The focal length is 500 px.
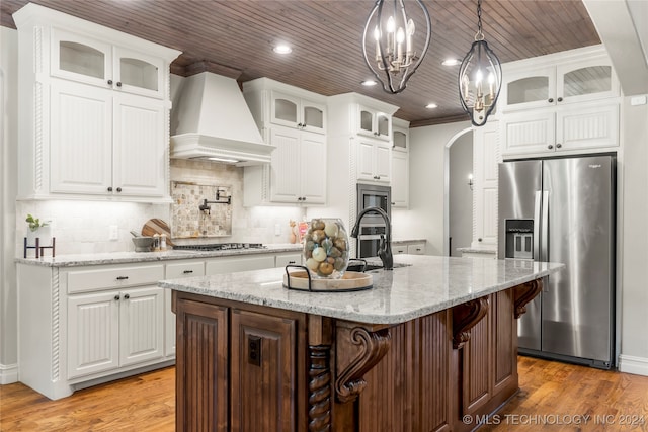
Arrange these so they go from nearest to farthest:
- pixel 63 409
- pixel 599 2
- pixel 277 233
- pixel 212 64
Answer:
pixel 599 2 < pixel 63 409 < pixel 212 64 < pixel 277 233

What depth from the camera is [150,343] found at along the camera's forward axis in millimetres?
3818

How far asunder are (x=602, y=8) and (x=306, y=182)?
3476mm

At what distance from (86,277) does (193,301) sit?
1592 millimetres

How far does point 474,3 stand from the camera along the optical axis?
327cm

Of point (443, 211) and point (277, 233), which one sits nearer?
point (277, 233)

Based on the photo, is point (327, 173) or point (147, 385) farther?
point (327, 173)

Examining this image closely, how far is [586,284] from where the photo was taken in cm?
404

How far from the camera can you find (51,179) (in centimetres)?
351

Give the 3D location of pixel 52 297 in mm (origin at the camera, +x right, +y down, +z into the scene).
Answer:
(-1800, 543, 3295)

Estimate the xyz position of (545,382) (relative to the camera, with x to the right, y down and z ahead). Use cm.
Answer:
(164, 124, 369)

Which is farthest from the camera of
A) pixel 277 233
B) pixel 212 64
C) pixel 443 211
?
pixel 443 211

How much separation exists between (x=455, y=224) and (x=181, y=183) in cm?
513

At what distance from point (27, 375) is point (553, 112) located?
4.66 meters

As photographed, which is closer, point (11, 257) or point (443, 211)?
point (11, 257)

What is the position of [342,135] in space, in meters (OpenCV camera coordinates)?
(0.22, -0.93, 5.74)

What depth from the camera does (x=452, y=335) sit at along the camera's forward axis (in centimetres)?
254

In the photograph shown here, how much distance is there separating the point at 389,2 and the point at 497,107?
1.81 metres

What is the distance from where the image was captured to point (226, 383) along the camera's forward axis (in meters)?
2.09

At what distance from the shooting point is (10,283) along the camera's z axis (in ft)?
12.0

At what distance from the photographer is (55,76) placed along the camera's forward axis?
138 inches

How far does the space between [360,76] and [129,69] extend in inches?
86.5

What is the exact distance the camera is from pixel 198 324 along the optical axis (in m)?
2.22
